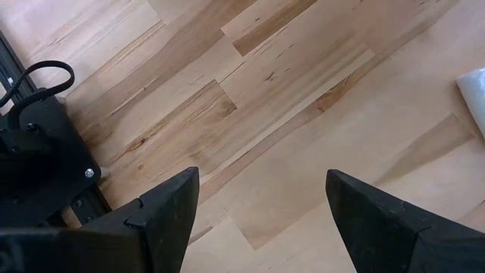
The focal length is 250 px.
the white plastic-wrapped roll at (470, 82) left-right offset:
right by 21 cm
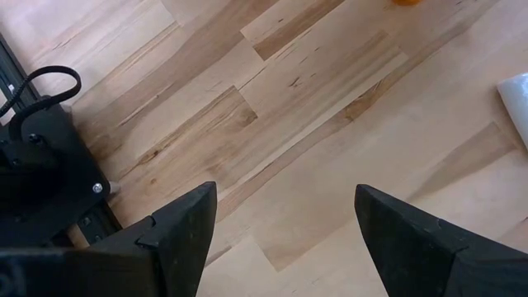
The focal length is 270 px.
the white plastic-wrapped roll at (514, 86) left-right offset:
right by 21 cm
